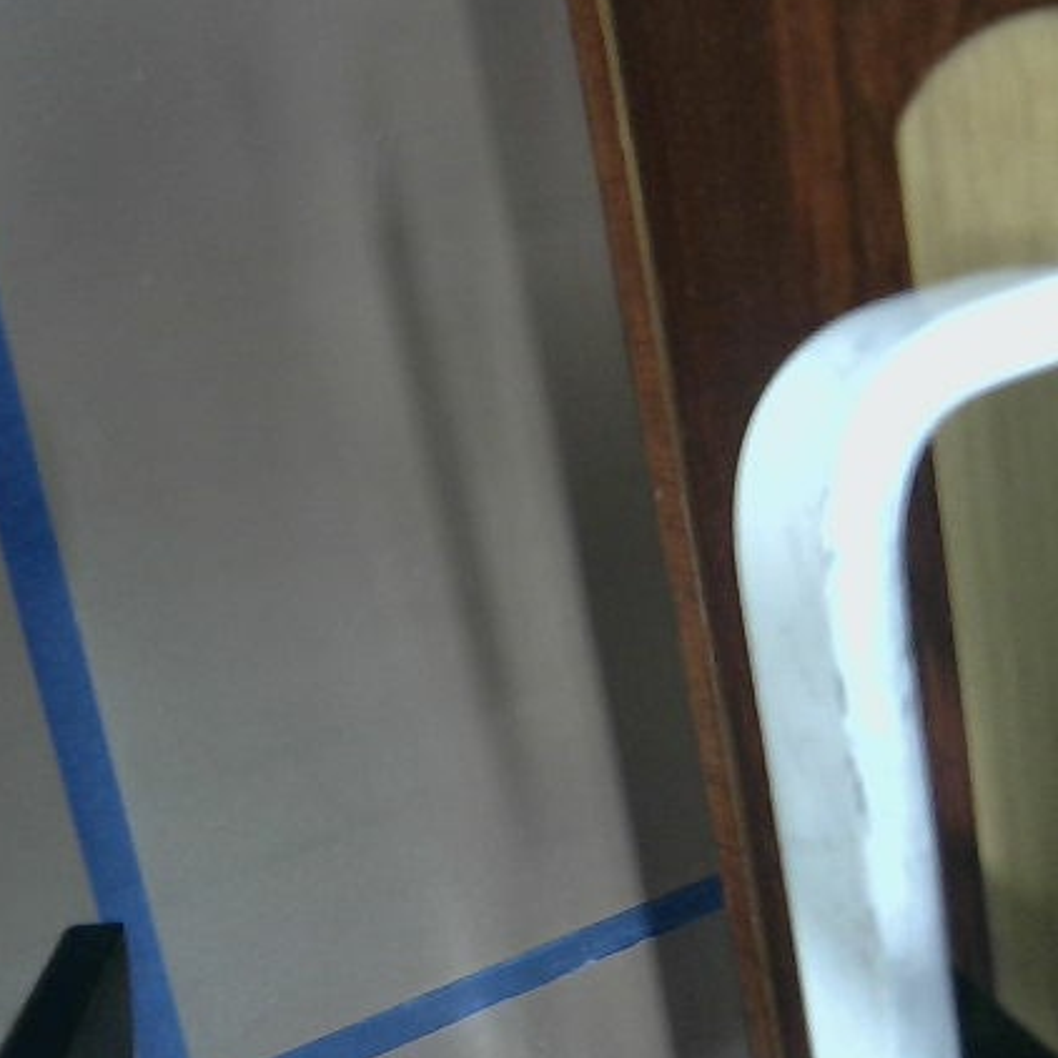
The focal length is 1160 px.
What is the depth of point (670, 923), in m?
0.29
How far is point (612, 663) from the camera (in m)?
0.27
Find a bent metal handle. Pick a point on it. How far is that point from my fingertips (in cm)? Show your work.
Where the fingertips would meet: pixel (475, 943), depth ≈ 16.0 cm
Bent metal handle: pixel (843, 422), depth ≈ 12.0 cm
Forward = object depth − fingertip depth = 12.0 − 16.0 = -4.0 cm
Right of the fingertips ≈ 3.5 cm
Down from the fingertips ≈ -6.8 cm
Straight-line distance = √(forward² + right² + down²) = √((-4.0)² + 3.5² + (-6.8)²) = 8.6 cm
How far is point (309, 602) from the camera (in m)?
0.24
